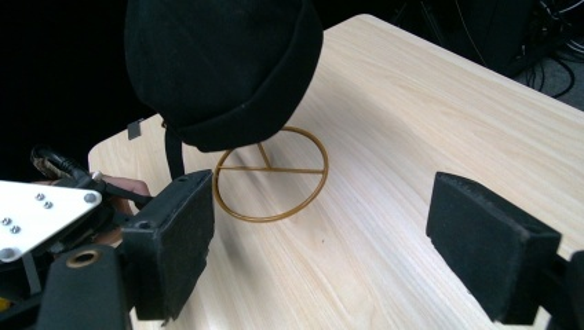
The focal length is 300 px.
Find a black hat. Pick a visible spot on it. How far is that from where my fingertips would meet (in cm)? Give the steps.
Where the fingertips would meet: pixel (315, 182), depth ≈ 11.2 cm
Black hat: pixel (219, 68), depth ≈ 19.9 cm
Ahead = object depth − fingertip depth = 19.9 − 11.2 = 8.7 cm
Right of the fingertips ≈ -5.7 cm
Down from the fingertips ≈ -7.1 cm
Total distance = √(ahead² + right² + down²) = √(8.7² + (-5.7)² + (-7.1)²) = 12.6 cm
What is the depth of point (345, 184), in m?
0.367
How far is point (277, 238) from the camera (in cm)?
34.2
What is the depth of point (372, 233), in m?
0.321
